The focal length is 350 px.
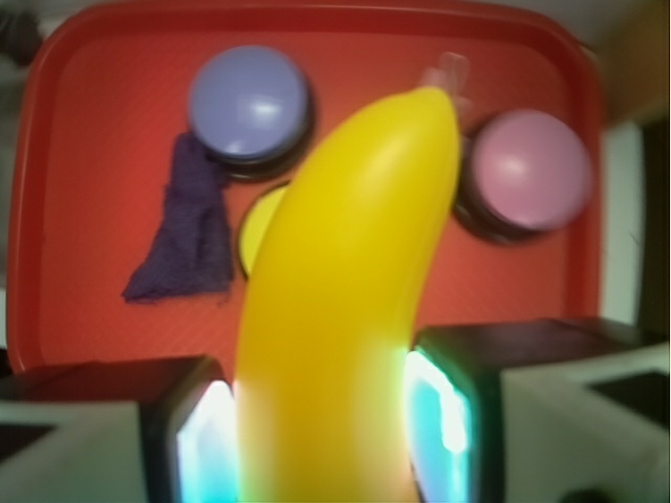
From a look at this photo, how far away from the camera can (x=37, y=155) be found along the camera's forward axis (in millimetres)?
235

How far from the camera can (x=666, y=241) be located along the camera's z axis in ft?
0.743

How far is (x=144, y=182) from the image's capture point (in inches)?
9.46

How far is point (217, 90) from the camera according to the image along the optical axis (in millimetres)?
201

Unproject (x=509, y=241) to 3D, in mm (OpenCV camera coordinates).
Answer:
(125, -10, 223)

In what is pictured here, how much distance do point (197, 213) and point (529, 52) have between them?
0.258m

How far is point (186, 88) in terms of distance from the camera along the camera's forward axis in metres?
0.242

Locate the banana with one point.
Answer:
[346,284]

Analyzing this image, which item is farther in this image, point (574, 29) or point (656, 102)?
point (574, 29)

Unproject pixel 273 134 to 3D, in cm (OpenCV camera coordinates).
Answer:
(-2.7, -7.1, 20.2)

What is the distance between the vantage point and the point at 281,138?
0.202 metres

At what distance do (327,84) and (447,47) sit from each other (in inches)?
3.52

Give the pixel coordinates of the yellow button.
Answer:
(261, 225)

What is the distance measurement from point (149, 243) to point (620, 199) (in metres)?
0.336

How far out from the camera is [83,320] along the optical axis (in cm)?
23.9

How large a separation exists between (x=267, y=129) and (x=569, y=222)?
208mm

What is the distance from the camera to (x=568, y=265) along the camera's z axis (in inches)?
8.89

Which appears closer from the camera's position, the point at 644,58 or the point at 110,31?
the point at 644,58

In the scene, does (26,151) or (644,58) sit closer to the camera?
(644,58)
